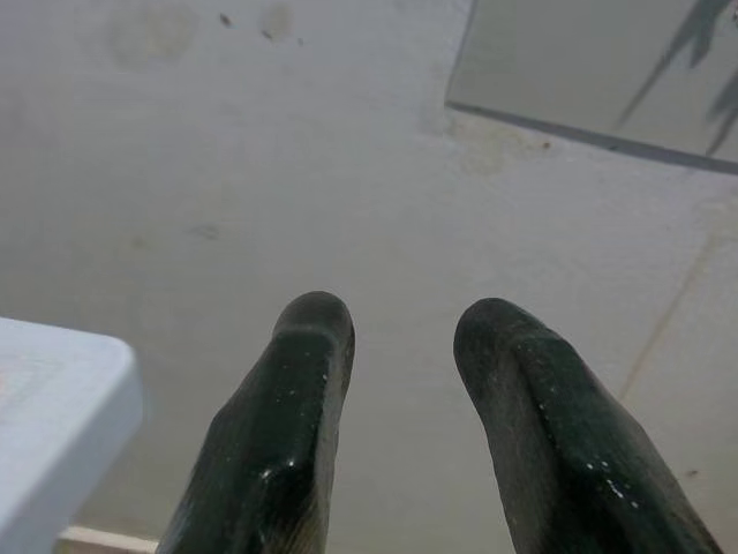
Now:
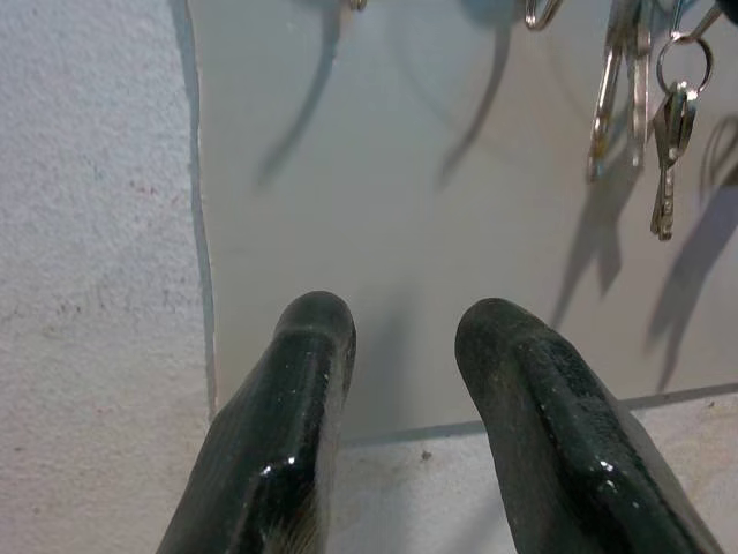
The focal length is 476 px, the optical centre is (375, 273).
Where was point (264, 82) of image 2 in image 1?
out of view
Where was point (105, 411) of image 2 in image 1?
[410, 55]
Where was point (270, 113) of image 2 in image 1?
out of view
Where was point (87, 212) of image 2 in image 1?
out of view
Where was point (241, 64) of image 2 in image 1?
out of view
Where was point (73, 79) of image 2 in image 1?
out of view
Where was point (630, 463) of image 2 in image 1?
on the gripper
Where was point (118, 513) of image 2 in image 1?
[395, 114]
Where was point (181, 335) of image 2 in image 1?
[454, 25]
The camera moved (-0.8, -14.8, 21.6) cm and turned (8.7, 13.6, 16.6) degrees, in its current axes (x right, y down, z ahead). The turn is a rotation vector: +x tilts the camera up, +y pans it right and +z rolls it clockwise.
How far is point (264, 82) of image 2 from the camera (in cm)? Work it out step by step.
Match in image 1: out of view, so can't triangulate
Estimated depth ≈ 14.2 cm
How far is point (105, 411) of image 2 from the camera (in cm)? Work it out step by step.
Match in image 1: (410, 55)
Lens distortion: small
Without the rotation = (410, 55) rotated by (-8.7, -13.6, -16.6) degrees = (247, 148)
Parallax in y = 148 − 411 = -263 px
Pixels from centre = 148 − 273 = -125 px
Depth = (focal length × move down − pixels from centre × move ahead) / parallax = (476 × (-14.8) − (-125) × 21.6) / (-263) = (-7044.8 − (-2700)) / (-263) = -4344.8 / (-263) = 16.5 cm
